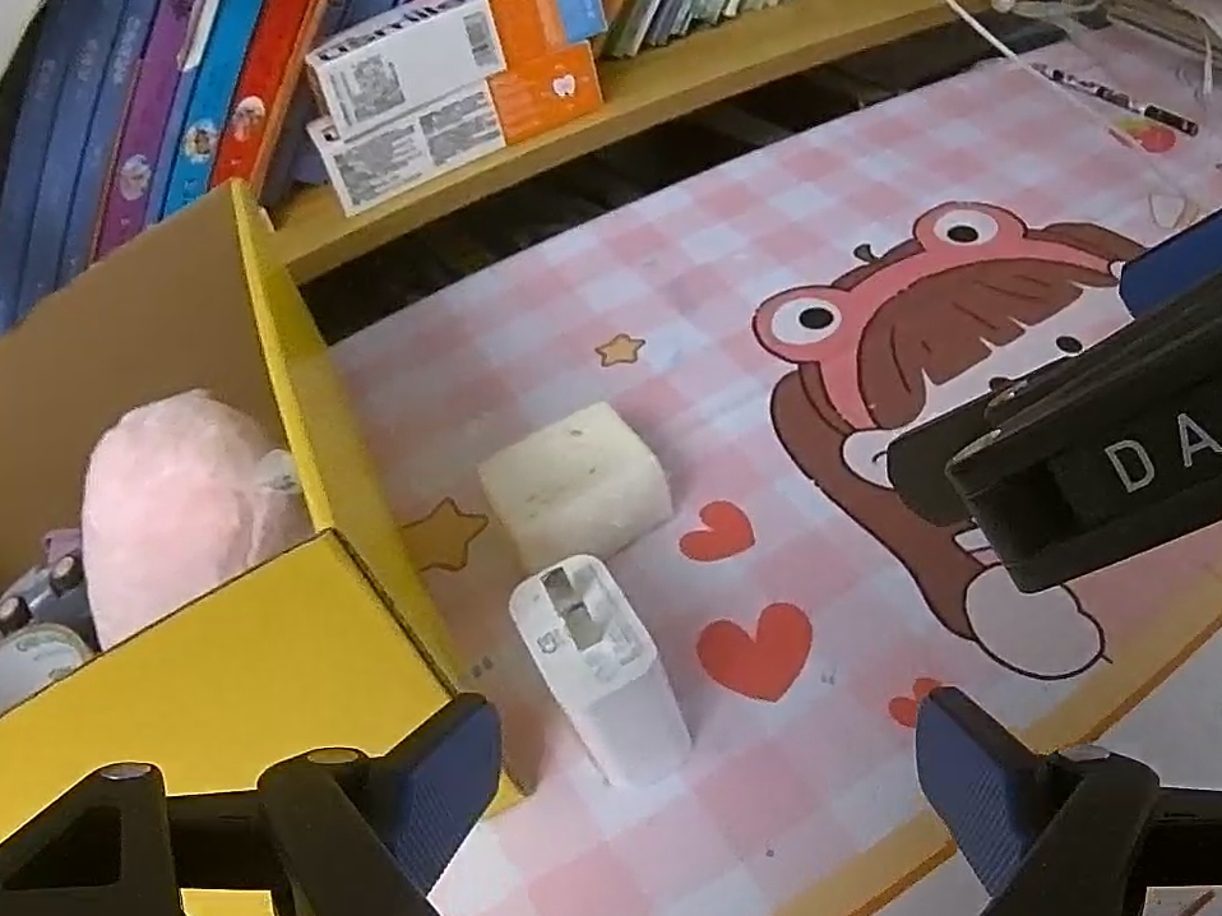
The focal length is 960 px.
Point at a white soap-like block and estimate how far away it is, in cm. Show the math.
Location: (581, 487)
Edge pixels: (505, 529), (652, 452)
Apparent span = √((652 - 505)² + (529 - 452)²) = 166 px
Actual span ≈ 5.1 cm
Distance from the camera = focal length · actual span / apparent span = 960 · 5.1 / 166 = 29.5 cm
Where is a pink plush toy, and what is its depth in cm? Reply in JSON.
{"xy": [190, 493], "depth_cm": 22.3}
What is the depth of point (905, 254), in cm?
39.8
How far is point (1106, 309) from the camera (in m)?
0.355
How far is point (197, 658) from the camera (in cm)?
16.6
